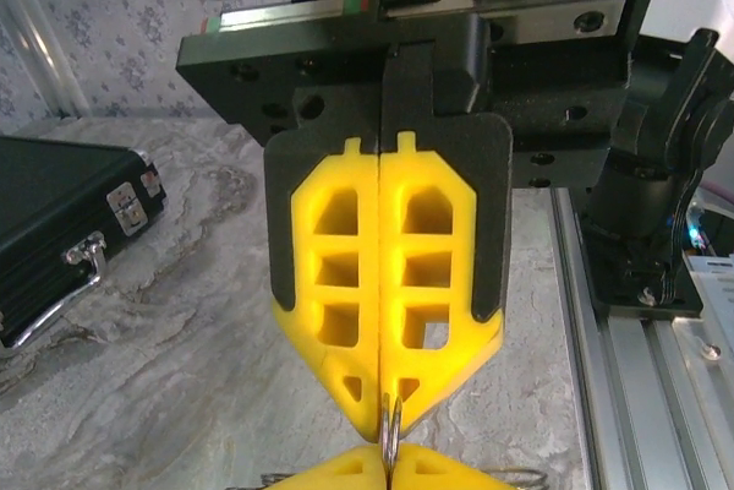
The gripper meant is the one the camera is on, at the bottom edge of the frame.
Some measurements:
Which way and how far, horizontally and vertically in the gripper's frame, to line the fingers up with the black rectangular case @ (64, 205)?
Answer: Left: 24.6 cm / down: 2.5 cm
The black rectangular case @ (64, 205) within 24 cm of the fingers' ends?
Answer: No
